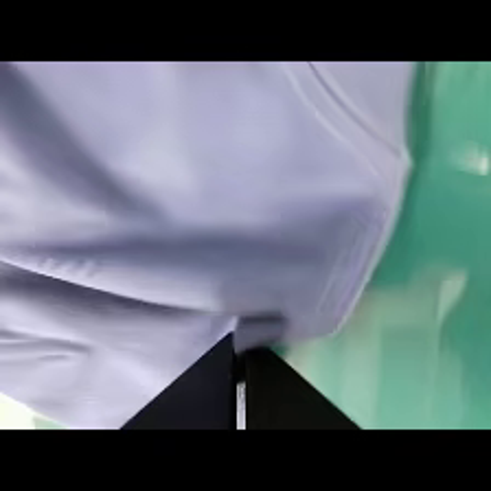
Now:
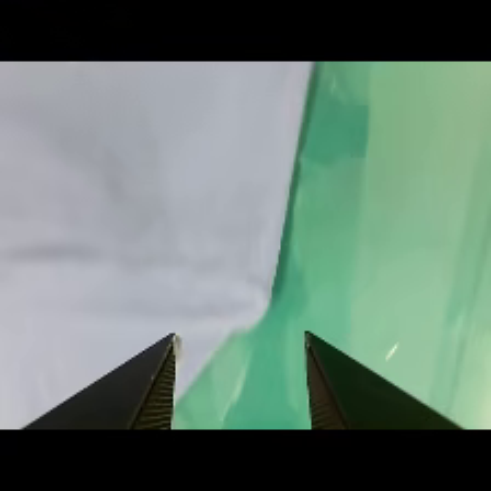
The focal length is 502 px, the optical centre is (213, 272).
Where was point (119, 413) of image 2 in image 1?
on the gripper
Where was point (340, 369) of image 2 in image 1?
on the gripper
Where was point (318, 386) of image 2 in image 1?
on the gripper
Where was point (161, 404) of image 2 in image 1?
on the gripper
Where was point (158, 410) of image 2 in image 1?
on the gripper
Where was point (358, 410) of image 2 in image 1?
on the gripper
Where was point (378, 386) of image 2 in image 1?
on the gripper
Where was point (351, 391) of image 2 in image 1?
on the gripper
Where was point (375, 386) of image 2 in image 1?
on the gripper
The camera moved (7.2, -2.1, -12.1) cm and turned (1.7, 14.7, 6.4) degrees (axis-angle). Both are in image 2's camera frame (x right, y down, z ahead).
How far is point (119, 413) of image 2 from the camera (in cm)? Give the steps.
Match in image 1: it moves with the camera, so can't triangulate
Depth ~ 10.9 cm
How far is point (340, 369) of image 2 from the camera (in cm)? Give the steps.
Match in image 1: it moves with the camera, so can't triangulate
Depth ~ 13.9 cm
